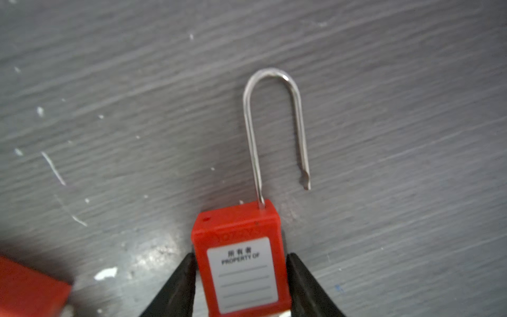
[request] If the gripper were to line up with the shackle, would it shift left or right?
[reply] right
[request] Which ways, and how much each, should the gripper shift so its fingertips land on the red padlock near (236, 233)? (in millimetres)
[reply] left: 1 mm / up: 26 mm / back: 7 mm
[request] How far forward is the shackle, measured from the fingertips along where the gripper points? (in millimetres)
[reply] 31 mm
